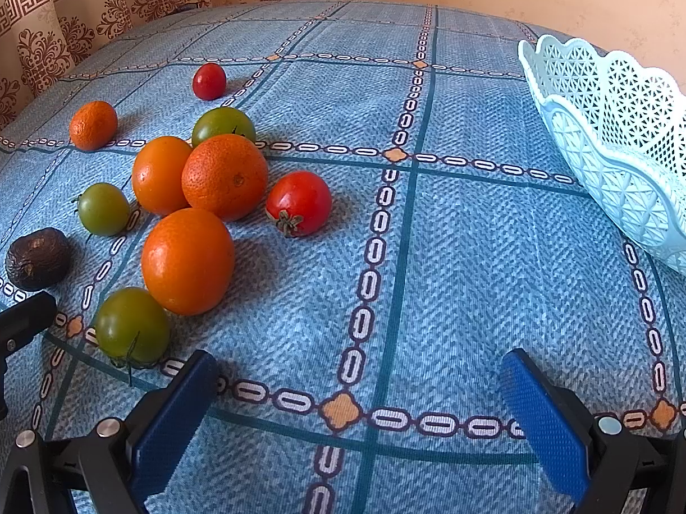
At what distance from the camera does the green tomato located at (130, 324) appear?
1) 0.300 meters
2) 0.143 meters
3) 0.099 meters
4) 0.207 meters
3) 0.099 meters
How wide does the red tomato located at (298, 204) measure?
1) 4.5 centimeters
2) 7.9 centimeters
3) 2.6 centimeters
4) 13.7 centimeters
3) 2.6 centimeters
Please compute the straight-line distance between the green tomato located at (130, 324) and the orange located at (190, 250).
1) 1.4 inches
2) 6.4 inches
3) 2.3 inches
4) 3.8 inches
1) 1.4 inches
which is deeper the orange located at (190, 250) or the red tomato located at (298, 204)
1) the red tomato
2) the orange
1) the red tomato
